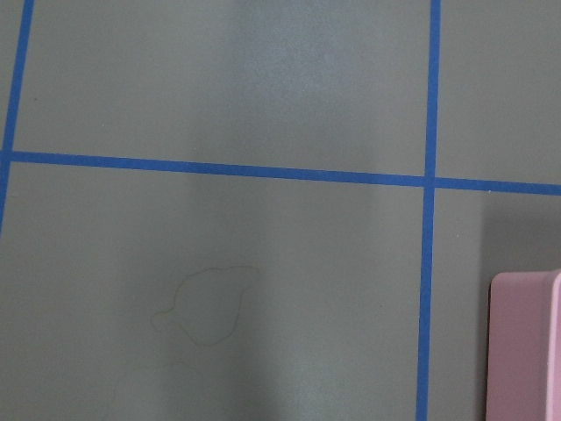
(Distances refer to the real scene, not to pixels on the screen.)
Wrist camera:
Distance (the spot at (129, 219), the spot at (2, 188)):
12.6 cm
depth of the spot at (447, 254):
38.4 cm
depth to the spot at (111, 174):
38.9 cm
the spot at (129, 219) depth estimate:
38.6 cm
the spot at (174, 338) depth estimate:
37.6 cm
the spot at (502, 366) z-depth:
34.3 cm
